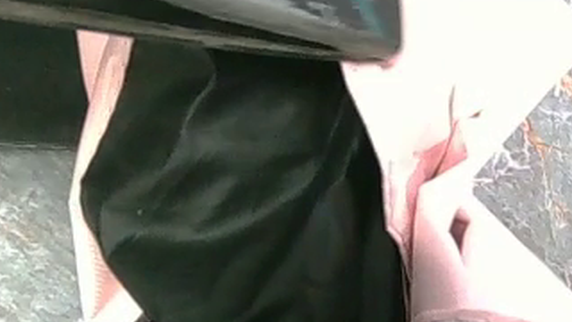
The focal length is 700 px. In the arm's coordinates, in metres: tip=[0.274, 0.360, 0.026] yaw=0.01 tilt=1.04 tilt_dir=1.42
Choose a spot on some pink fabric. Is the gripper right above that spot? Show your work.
Pink fabric: at (426, 117)
Where the gripper would land: (303, 287)
Error right in the image ~ 0.005 m
Error up in the image ~ 0.024 m
Image right, in the arm's axes = (cos(yaw), sin(yaw)) = (cos(0.01), sin(0.01)) = (1.000, 0.010)
Image up, in the arm's axes = (-sin(yaw), cos(yaw)) = (-0.010, 1.000)
Move = error right * image right + error up * image up = 0.005 * (1.000, 0.010) + 0.024 * (-0.010, 1.000) = (0.005, 0.024) m
Target = tip + move = (0.274, 0.360) + (0.005, 0.024) = (0.279, 0.384) m
Length of the move = sqrt(0.005**2 + 0.024**2) = 0.025 m
Lined up (within 0.02 m)? 0.025 >= 0.02, so no
